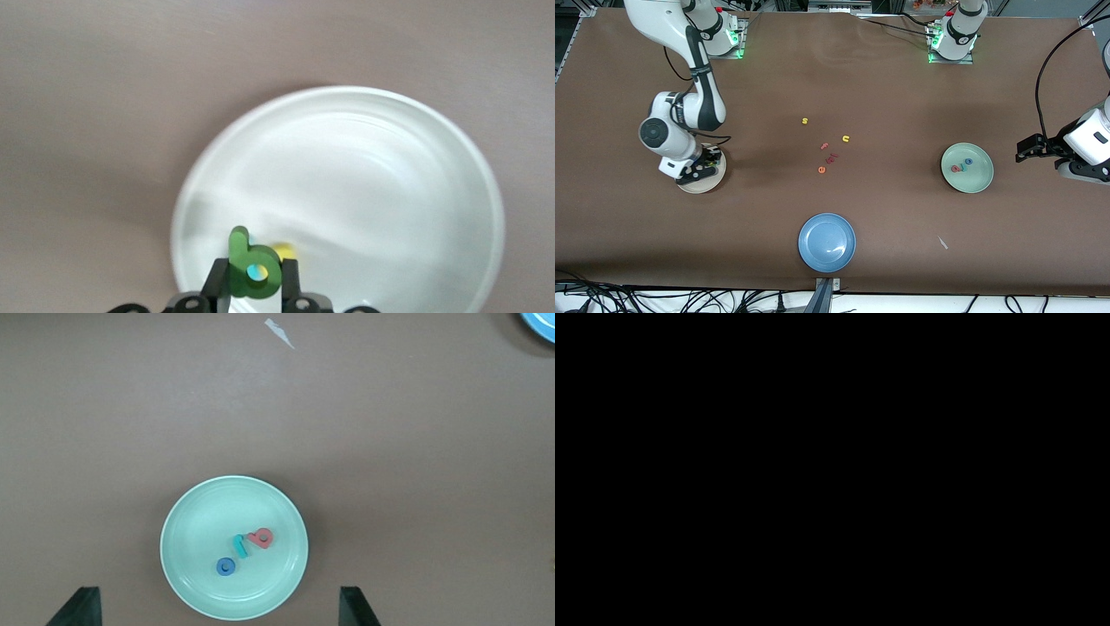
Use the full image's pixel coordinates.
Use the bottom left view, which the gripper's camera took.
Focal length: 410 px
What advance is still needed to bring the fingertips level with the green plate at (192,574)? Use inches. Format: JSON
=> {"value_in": 14.9}
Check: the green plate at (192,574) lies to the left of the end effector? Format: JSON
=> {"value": true}
